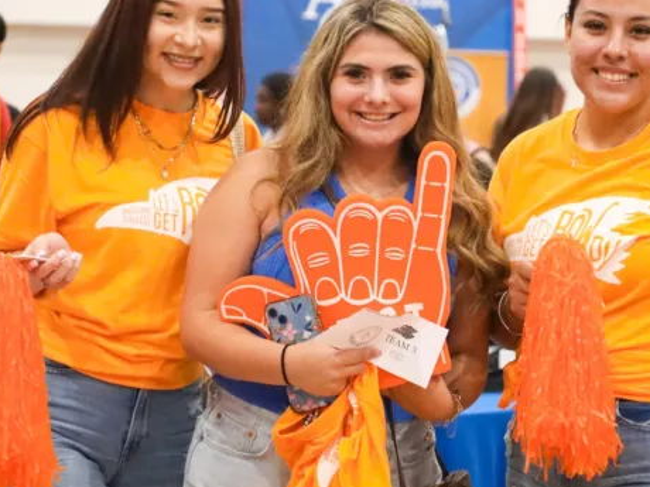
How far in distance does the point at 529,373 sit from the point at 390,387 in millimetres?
212

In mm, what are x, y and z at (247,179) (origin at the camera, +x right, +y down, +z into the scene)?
(-116, -96, 2007)

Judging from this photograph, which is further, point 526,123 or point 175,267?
point 526,123

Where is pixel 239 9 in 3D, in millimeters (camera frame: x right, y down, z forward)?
(-147, -405, 2305)

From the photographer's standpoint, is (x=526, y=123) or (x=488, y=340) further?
(x=526, y=123)

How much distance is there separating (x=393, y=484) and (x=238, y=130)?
0.74 meters

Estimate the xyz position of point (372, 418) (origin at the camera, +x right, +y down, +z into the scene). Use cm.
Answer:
(7, 24, 184)

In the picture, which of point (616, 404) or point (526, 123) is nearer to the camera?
point (616, 404)

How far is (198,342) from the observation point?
1.94 metres

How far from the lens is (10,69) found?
8.73 metres

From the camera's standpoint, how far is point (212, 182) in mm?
2233

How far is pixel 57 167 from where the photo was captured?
2182mm

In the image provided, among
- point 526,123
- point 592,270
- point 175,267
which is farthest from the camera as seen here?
point 526,123

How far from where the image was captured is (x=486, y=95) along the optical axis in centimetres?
824

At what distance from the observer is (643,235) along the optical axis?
6.09ft

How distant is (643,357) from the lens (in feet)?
6.09

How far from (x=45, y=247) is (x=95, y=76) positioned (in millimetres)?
339

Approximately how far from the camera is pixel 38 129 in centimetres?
222

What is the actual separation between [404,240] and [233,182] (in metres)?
0.29

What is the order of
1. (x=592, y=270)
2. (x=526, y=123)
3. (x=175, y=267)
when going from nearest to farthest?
(x=592, y=270) → (x=175, y=267) → (x=526, y=123)

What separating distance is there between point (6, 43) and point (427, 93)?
698cm

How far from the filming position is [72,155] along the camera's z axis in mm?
2195

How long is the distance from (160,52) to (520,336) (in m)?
0.75
